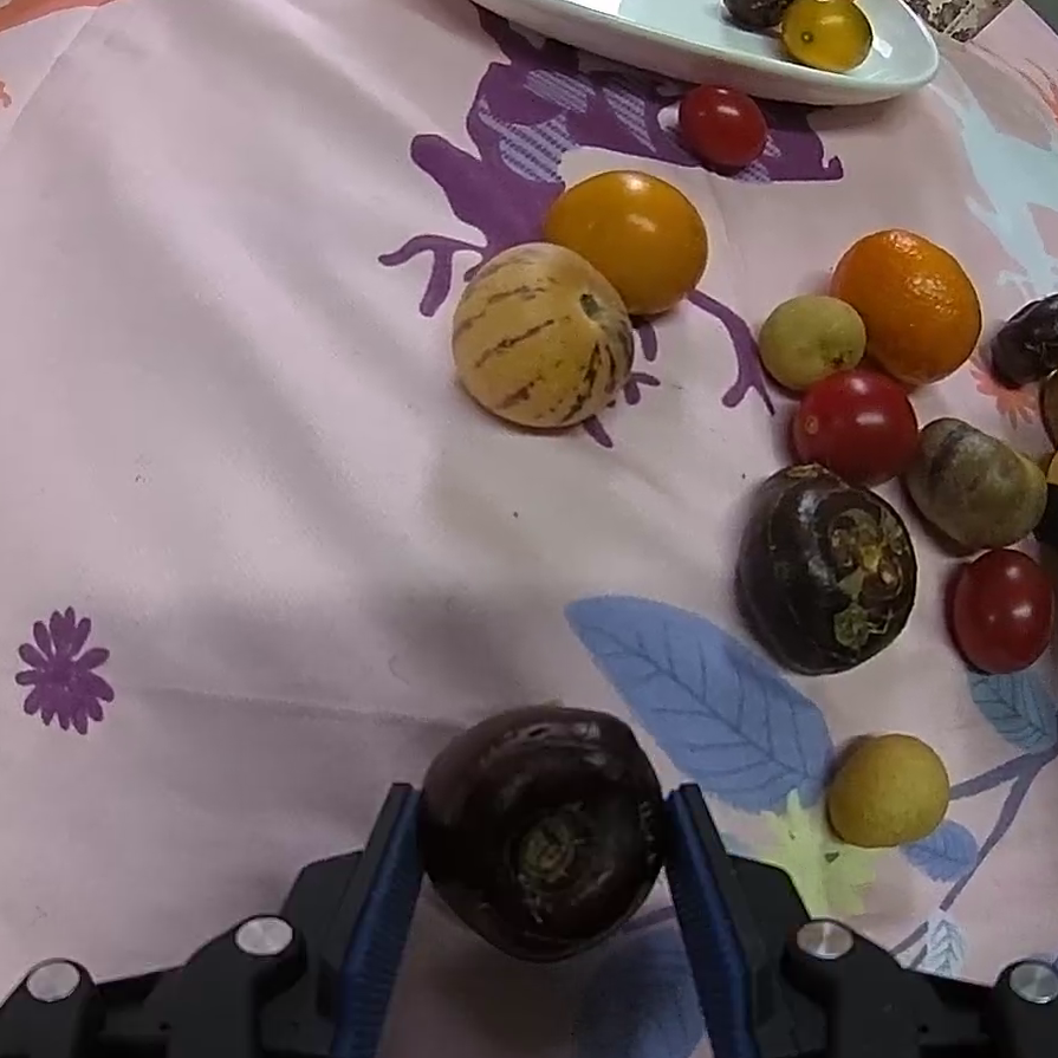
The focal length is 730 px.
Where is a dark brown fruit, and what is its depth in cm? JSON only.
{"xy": [544, 812], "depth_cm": 10.9}
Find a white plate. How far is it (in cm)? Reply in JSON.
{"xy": [669, 6], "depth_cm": 23.2}
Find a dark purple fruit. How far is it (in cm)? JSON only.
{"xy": [1050, 331], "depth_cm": 17.8}
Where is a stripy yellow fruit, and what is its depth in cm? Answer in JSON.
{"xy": [544, 331], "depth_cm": 13.8}
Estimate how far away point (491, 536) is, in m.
0.159
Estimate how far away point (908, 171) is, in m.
0.233
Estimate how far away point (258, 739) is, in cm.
13.8
